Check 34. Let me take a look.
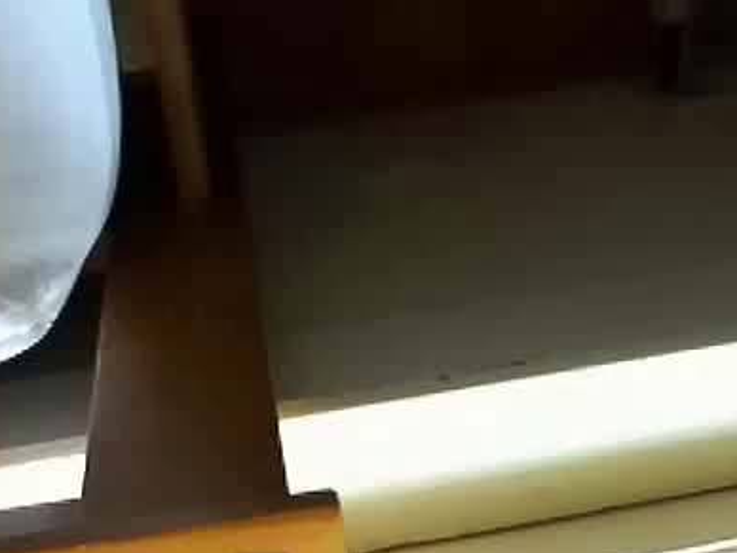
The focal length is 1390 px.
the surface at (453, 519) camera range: 728 millimetres
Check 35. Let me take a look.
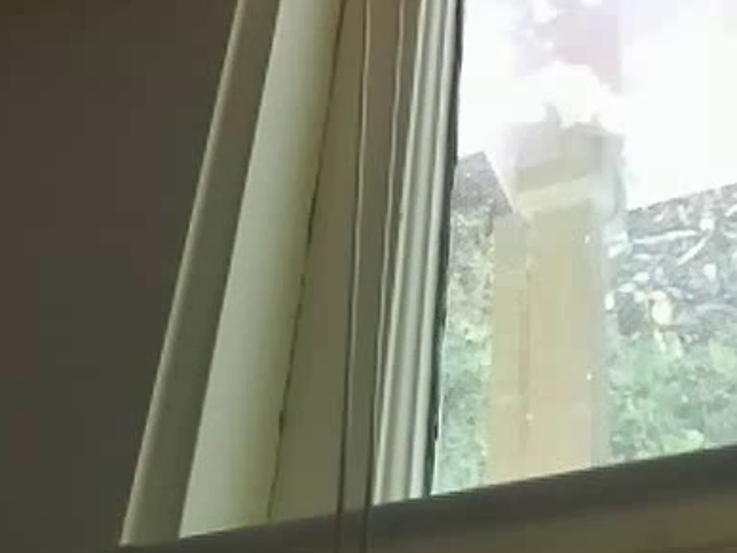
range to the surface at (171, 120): 514 millimetres
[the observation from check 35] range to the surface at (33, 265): 483 millimetres
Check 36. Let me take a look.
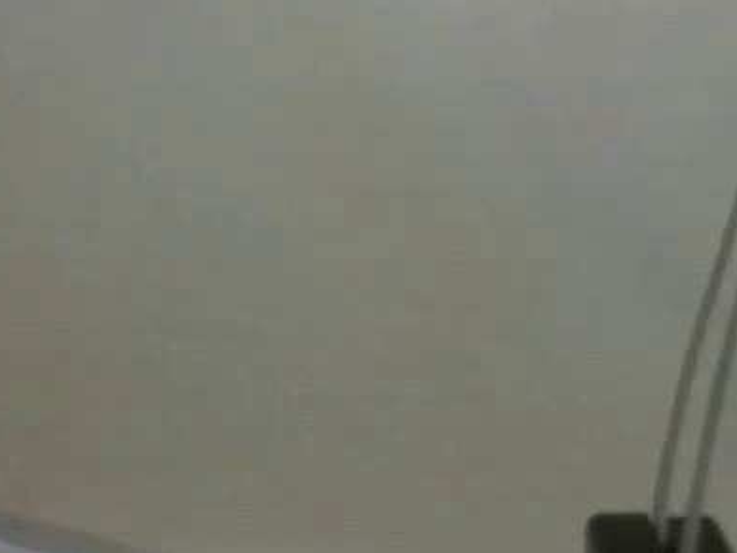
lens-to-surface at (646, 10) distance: 239 millimetres
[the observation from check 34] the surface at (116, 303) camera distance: 636 millimetres
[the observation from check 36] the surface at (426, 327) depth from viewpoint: 236 millimetres
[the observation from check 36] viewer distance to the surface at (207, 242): 246 millimetres
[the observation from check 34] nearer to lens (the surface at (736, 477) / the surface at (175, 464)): the surface at (175, 464)
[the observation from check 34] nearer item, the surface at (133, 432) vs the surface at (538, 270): the surface at (133, 432)
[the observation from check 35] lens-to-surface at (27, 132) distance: 540 millimetres
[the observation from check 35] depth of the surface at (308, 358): 487 millimetres
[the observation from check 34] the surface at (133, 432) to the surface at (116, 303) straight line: 120 millimetres
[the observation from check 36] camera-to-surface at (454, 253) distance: 237 millimetres
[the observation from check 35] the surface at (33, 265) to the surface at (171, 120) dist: 75 millimetres
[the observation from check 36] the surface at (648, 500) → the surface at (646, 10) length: 82 millimetres
